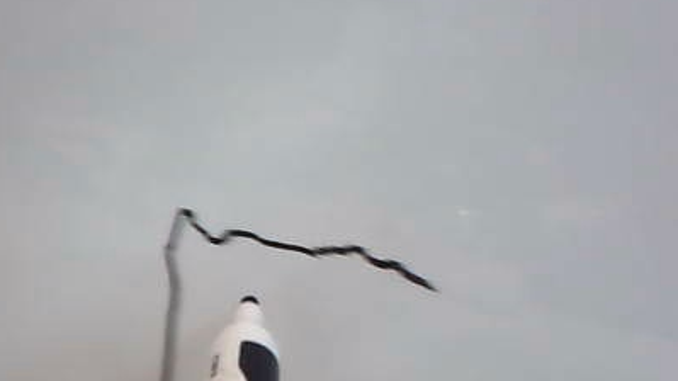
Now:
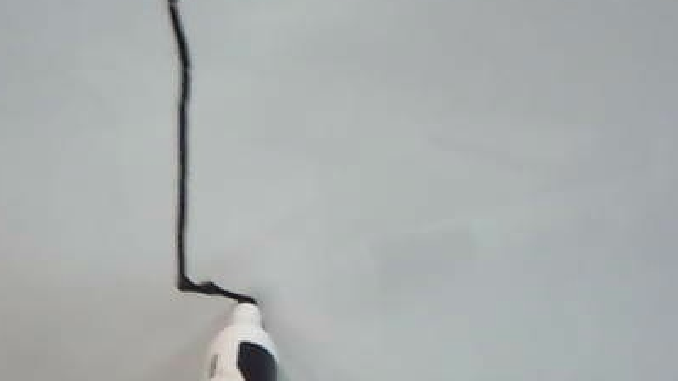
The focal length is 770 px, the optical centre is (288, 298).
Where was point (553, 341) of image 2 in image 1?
out of view
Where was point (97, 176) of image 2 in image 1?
[103, 348]
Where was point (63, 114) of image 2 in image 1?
[83, 303]
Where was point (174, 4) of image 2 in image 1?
[168, 252]
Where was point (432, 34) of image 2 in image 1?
[331, 307]
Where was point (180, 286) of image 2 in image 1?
out of view
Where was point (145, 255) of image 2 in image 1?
out of view
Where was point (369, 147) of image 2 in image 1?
[292, 364]
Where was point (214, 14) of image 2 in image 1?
[196, 265]
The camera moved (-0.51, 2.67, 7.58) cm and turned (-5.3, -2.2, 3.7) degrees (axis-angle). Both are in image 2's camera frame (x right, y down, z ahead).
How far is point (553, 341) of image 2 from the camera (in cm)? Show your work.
Same point in image 1: out of view, so can't triangulate
Depth ≈ 14.2 cm
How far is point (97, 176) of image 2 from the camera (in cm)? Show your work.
Same point in image 1: (103, 348)
Lens distortion: small
With the camera's turn undone = (103, 348) rotated by (5.3, 2.2, -3.7) degrees = (136, 287)
Disparity in y = 287 − 176 = 111 px
Pixels from centre = 287 − 298 = -11 px
Depth = (focal length × move down − pixels from centre × move ahead) ÷ disparity = (770 × 2.67 − (-11) × 7.58) ÷ 111 = (2055.9 − (-83.38)) ÷ 111 = 2139.28 ÷ 111 = 19.3 cm
